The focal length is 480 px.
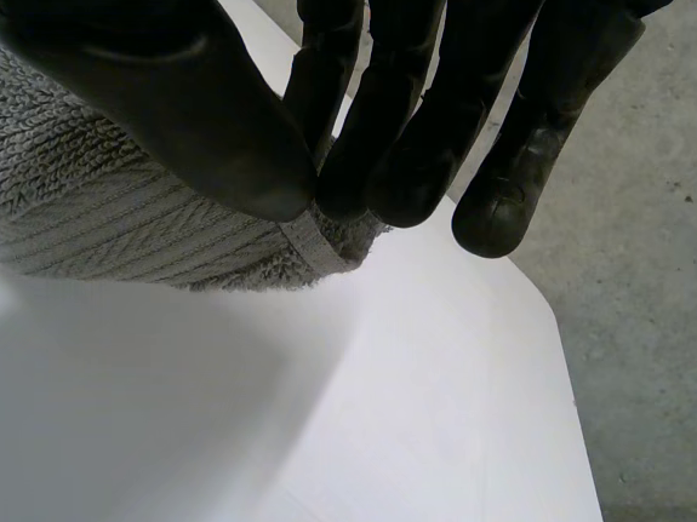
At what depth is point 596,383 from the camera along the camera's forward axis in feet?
2.323

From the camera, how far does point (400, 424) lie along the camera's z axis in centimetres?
27.0

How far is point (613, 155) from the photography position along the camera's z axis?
593 mm

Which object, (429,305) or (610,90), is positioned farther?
(610,90)

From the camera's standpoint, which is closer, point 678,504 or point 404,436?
point 404,436

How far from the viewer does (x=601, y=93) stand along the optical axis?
57.1 centimetres

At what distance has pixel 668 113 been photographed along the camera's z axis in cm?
56.1

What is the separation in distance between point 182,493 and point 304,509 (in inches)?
2.18

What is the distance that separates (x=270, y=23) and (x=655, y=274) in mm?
607

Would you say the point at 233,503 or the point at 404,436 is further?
the point at 404,436

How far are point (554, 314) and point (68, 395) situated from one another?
658 mm

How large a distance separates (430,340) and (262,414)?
0.174 metres

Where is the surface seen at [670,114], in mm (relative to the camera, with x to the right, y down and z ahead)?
(378, -172, 561)

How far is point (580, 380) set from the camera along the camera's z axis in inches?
28.19

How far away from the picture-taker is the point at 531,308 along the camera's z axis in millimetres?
585

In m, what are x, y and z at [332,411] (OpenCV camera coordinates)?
(-0.008, 0.075, 0.237)

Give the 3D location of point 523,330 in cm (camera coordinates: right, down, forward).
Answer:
(18.7, 7.4, 51.5)

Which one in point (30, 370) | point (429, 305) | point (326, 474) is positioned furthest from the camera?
point (429, 305)

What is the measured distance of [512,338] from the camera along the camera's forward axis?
18.78 inches

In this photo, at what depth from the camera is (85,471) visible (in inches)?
5.78

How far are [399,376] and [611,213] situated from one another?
465 millimetres

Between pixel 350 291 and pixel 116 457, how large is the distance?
0.180m

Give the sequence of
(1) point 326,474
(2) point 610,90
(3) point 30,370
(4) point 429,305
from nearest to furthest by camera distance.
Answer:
1. (3) point 30,370
2. (1) point 326,474
3. (4) point 429,305
4. (2) point 610,90
